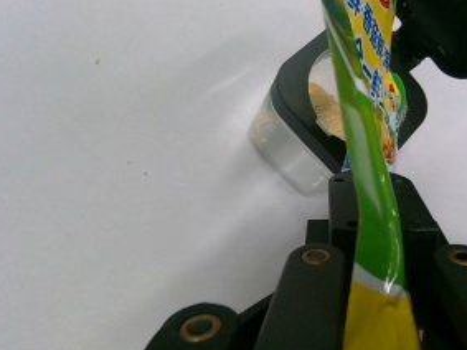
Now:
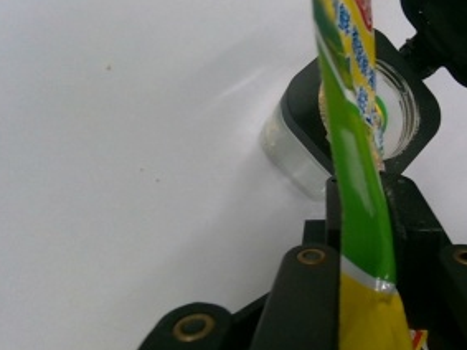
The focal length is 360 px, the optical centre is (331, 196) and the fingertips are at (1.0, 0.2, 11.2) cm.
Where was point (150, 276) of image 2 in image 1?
[142, 275]
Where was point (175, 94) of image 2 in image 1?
[164, 89]
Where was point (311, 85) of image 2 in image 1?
[301, 74]
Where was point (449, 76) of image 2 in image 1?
[434, 66]
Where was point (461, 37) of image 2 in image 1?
[444, 26]
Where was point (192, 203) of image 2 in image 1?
[181, 198]
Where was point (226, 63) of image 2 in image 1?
[215, 60]
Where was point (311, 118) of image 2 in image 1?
[303, 109]
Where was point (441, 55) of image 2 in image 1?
[425, 46]
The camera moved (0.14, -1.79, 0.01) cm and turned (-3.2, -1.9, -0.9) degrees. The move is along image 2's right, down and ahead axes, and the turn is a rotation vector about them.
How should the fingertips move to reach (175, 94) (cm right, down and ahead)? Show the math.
Match in image 1: (164, 89)
Lens distortion: small
With the camera's turn undone = (164, 89) rotated by (3.2, 1.9, 0.9) degrees = (177, 66)
Shift in y = 66 - 94 = -28 px
Pixels from centre = 66 - 196 = -130 px
Depth = (focal length * move down - pixels from centre * move ahead) / shift = (360 * (-1.79) - (-130) * 0.01) / (-28) = (-644.4 - (-1.3)) / (-28) = -643.1 / (-28) = 23.0 cm
Right of the camera ≈ -10.1 cm
Down from the camera ≈ -6.6 cm
Offset = (right, down, depth) - fingertips = (-10.1, -6.6, 23.0) - (1.0, 0.2, 11.2) = (-11.1, -6.8, 11.8) cm
Between the fingers? no
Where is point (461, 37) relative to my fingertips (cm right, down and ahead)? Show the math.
Match in image 1: (444, 26)
Lens distortion: small
With the camera's turn undone = (444, 26) rotated by (3.2, 1.9, 0.9) degrees = (464, 1)
Shift in y = 1 - 37 = -36 px
Pixels from centre = 1 - 196 = -195 px
Depth = (focal length * move down - pixels from centre * move ahead) / shift = (360 * (-1.79) - (-195) * 0.01) / (-36) = (-644.4 - (-1.95)) / (-36) = -642.45 / (-36) = 17.8 cm
Right of the camera ≈ 6.5 cm
Down from the camera ≈ -8.0 cm
Offset = (right, down, depth) - fingertips = (6.5, -8.0, 17.8) - (1.0, 0.2, 11.2) = (5.5, -8.2, 6.6) cm
Between the fingers? no
